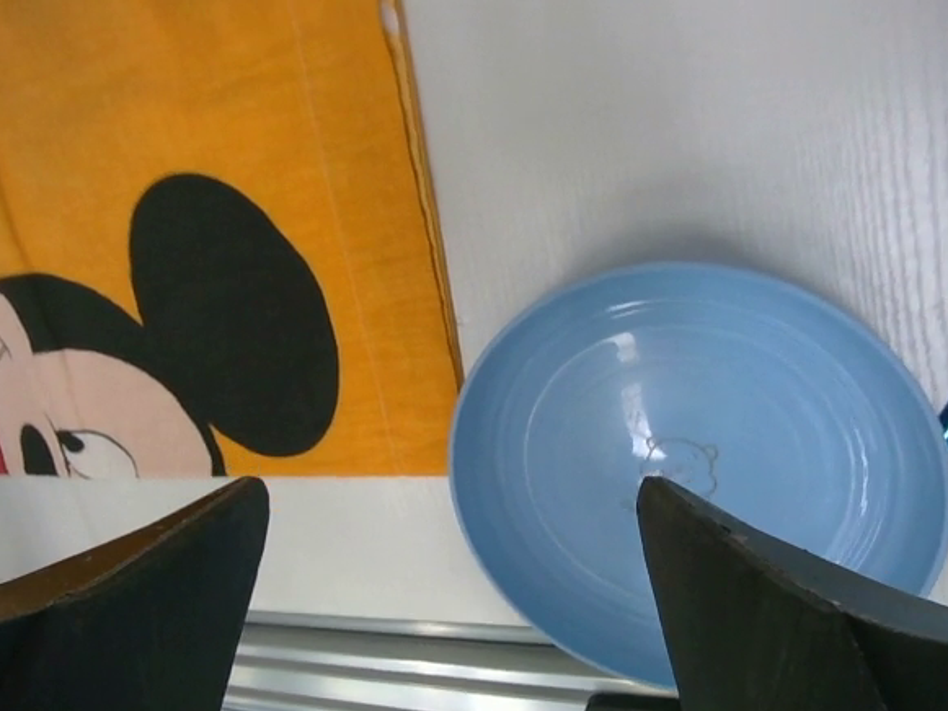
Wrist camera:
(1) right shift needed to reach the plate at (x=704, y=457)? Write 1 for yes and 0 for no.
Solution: 1
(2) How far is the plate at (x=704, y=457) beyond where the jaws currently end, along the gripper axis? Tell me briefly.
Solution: Roughly 79 mm.
